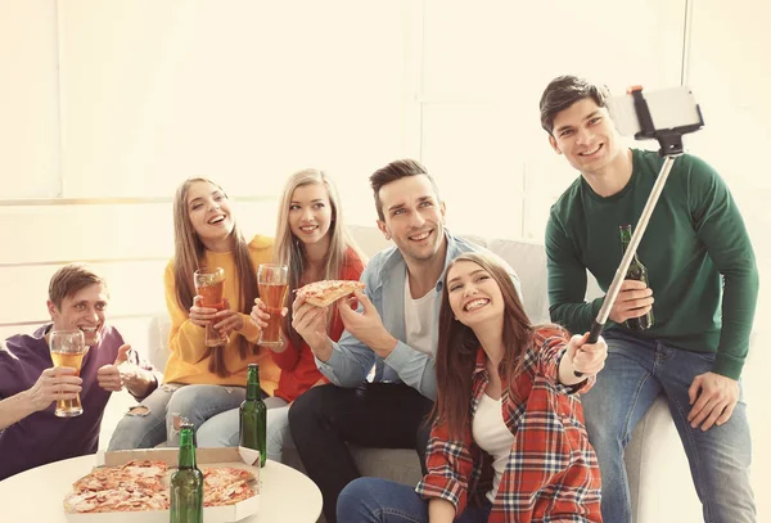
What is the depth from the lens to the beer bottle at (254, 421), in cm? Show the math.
Edges: (251, 363), (263, 466)
Real span across the view: about 27.1 cm
Span in the image = sqrt((263 - 251)^2 + (466 - 363)^2) = 104 px
Focal length: about 920 px
Depth = focal length * real span / span in the image = 920 * 27.1 / 104 = 239.7 cm
